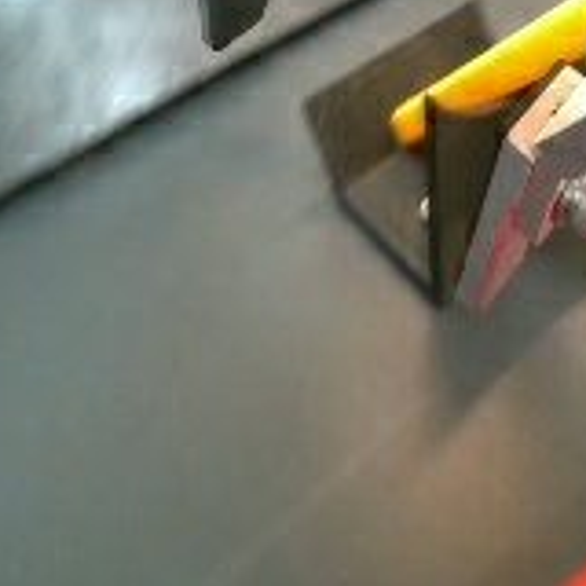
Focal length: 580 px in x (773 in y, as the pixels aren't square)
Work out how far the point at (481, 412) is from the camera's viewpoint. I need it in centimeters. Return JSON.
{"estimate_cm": 21.1}
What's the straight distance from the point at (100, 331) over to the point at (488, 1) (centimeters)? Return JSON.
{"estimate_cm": 31.0}
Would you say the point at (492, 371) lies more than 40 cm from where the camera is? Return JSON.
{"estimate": false}
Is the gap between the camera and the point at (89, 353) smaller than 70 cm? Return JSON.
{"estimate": true}
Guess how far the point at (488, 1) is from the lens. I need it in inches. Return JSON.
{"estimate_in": 15.6}
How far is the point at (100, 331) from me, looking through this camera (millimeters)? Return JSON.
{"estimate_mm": 278}
